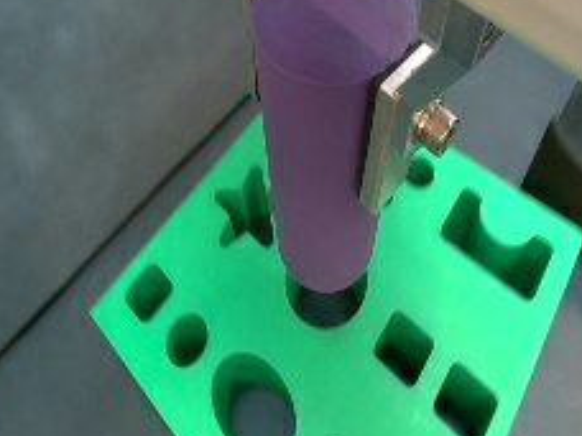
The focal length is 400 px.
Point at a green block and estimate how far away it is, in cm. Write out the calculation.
Location: (417, 399)
Edge pixels: (140, 257), (517, 408)
Size in pixels = sqrt((517 - 140)**2 + (408 - 257)**2) = 406 px
Real size ~ 24.0 cm
Distance from the camera = focal length * real size / size in pixels = 400 * 24.0 / 406 = 23.6 cm
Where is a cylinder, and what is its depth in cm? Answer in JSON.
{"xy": [328, 24], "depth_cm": 11.6}
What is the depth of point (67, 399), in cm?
28.8
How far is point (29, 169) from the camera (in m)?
0.310
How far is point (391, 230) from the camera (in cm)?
26.6
